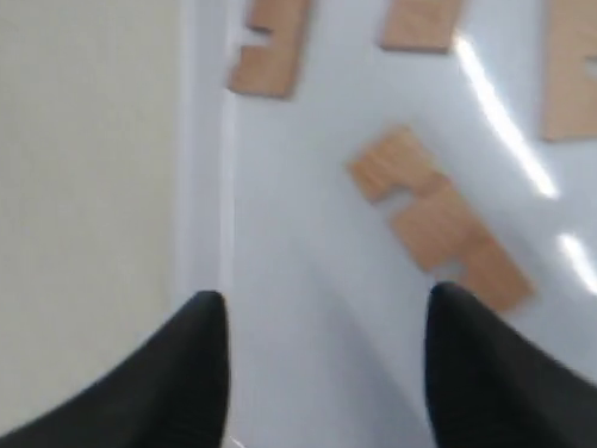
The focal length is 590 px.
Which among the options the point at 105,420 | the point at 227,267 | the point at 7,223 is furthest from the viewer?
the point at 7,223

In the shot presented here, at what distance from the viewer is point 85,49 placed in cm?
24.6

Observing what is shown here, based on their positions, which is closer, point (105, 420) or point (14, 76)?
point (105, 420)

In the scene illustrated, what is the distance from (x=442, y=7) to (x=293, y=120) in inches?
2.51

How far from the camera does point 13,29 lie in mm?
260

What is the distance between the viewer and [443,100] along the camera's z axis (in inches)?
7.66

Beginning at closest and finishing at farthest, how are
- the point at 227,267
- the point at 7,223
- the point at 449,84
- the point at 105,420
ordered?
the point at 105,420, the point at 449,84, the point at 227,267, the point at 7,223

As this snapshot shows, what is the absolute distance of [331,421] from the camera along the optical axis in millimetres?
207

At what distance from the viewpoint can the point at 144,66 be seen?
0.769 feet

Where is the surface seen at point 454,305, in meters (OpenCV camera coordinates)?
(0.028, 0.014, 0.105)

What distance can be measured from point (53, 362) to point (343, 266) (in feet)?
0.427

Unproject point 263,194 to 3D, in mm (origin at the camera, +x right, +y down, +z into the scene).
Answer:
(-13, -11, 216)

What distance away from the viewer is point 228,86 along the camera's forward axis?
0.221 m

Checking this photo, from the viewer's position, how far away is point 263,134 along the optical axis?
216 millimetres

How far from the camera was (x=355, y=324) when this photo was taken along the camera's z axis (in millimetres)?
204

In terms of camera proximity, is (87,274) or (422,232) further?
(87,274)

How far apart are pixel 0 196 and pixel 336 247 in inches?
6.02

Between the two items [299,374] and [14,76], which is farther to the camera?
[14,76]

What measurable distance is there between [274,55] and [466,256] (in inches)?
3.89

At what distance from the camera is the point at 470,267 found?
0.190 m

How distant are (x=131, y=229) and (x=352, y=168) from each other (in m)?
0.093

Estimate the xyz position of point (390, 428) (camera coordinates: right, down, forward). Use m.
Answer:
(0.031, 0.068, 0.201)

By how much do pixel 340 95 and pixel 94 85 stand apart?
10.6cm
